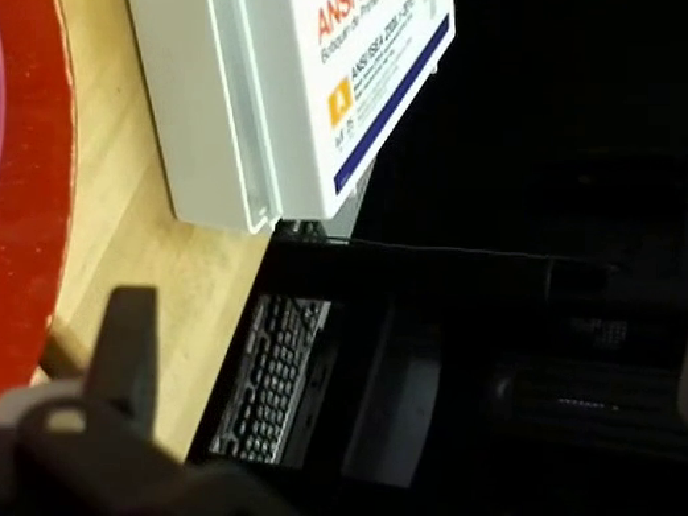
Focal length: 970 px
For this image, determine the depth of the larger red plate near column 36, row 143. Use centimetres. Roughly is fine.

Roughly 31cm.

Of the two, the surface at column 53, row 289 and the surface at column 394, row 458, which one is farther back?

The surface at column 394, row 458.

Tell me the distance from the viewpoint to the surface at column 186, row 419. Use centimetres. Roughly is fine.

Roughly 46cm.

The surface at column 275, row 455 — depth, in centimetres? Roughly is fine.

Roughly 92cm.

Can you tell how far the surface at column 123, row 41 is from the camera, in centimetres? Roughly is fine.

Roughly 39cm.

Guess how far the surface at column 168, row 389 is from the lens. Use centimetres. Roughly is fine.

Roughly 45cm.

